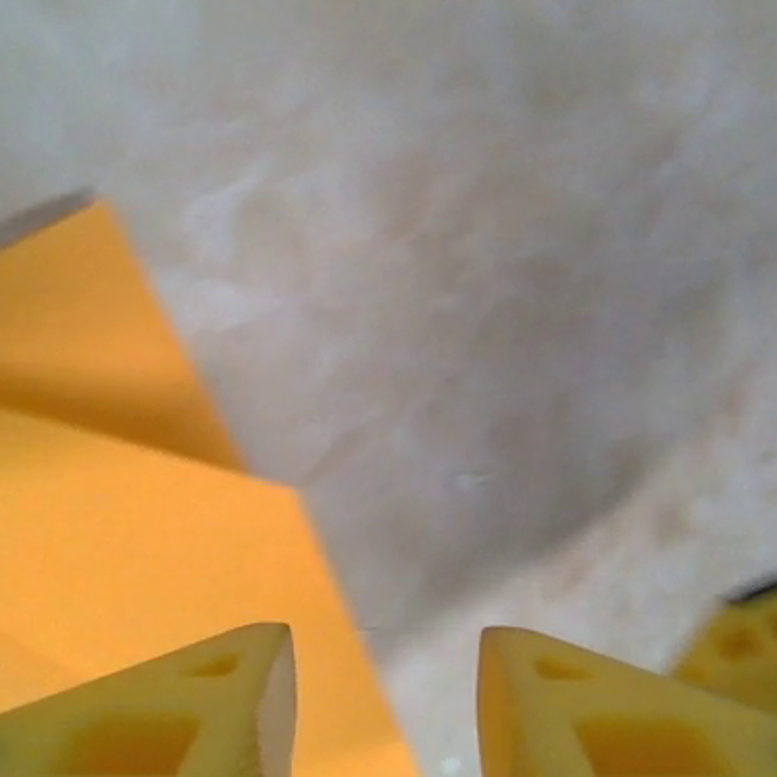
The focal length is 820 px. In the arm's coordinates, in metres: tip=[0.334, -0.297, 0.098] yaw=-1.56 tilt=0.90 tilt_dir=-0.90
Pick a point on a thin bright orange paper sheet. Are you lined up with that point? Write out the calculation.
Thin bright orange paper sheet: at (30, 553)
Where the gripper would land if it went straight down: (71, 561)
Gap right in the picture ≈ -0.008 m
Gap up in the picture ≈ 0.002 m
Picture right, in the arm's axes = (cos(yaw), sin(yaw)) = (cos(-1.56), sin(-1.56)) = (0.011, -1.000)
Picture up, in the arm's axes = (-sin(yaw), cos(yaw)) = (1.000, 0.011)
Move = gap right · picture right + gap up · picture up = -0.008 · (0.011, -1.000) + 0.002 · (1.000, 0.011) = (0.002, 0.008) m
Goal = tip + move = (0.334, -0.297) + (0.002, 0.008) = (0.336, -0.289) m
Distance to move = √(0.002² + 0.008²) = 0.008 m
Lined up (within 0.02 m)? 0.008 < 0.02, so yes
